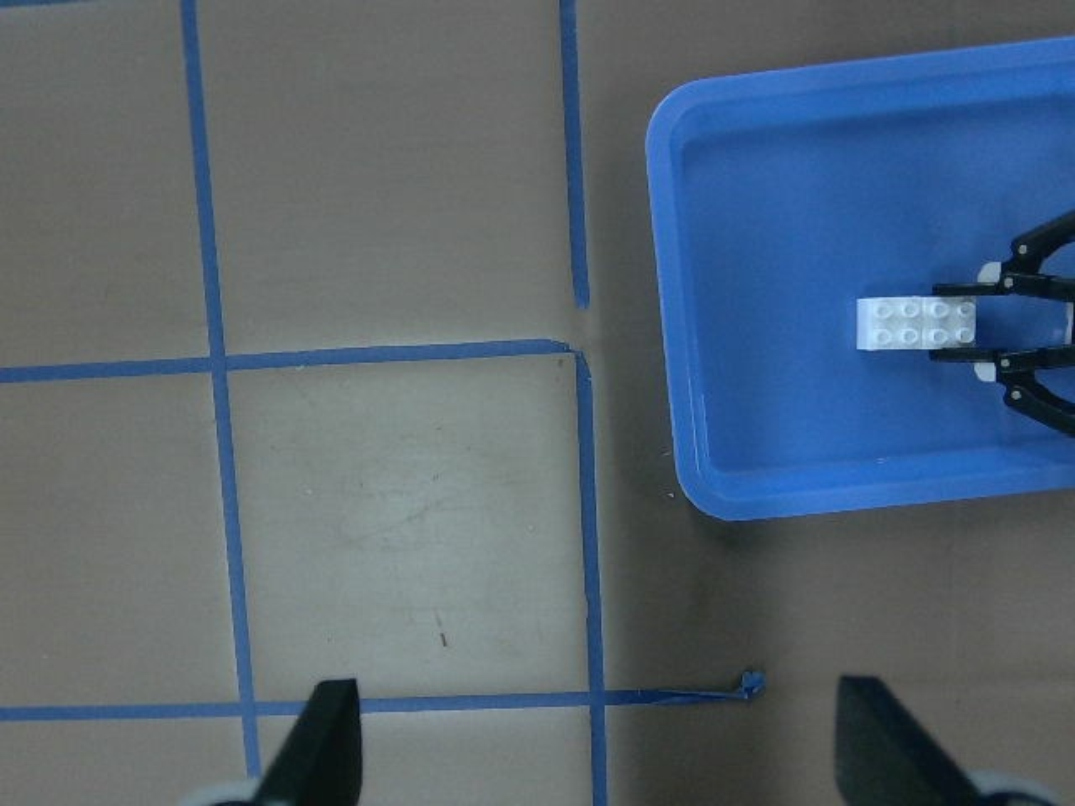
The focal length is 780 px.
Lengthwise, the block at (914, 321) comes in at around 7.0 centimetres.
The block at (914, 321) lies at roughly 47.8 centimetres from the camera.
The block at (914, 321) measures 3.3 centimetres across.
